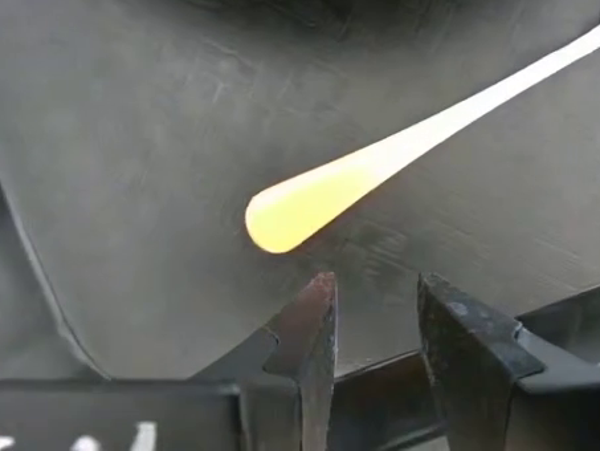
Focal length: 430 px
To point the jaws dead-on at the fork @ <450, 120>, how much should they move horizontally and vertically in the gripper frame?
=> The alignment correction needed for the fork @ <450, 120> in the gripper's own frame is 21 millimeters right and 37 millimeters up.
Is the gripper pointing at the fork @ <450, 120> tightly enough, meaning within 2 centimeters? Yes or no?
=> no
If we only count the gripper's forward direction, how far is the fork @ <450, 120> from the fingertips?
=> Along the tool axis, the fork @ <450, 120> sits beyond the tool tip by 32 millimeters.
